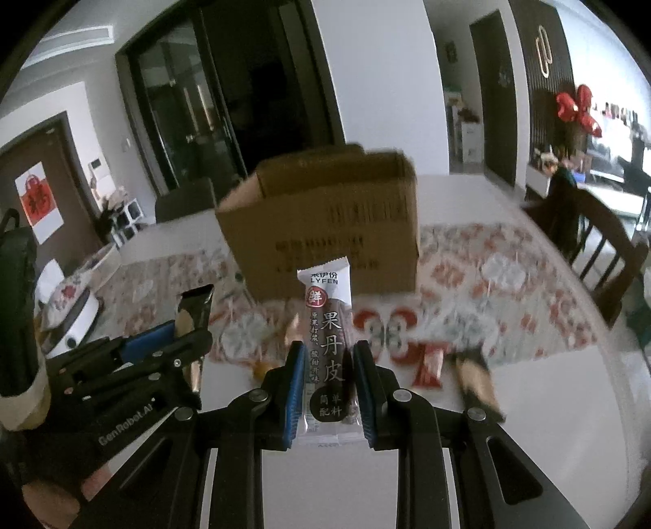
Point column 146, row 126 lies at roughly 130.1 cm from the camera.
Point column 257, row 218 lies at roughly 26.4 cm from the camera.
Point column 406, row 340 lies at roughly 26.0 cm from the camera.
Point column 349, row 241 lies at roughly 26.8 cm from the camera.
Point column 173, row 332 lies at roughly 15.3 cm from the camera.
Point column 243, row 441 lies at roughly 5.5 cm from the camera.
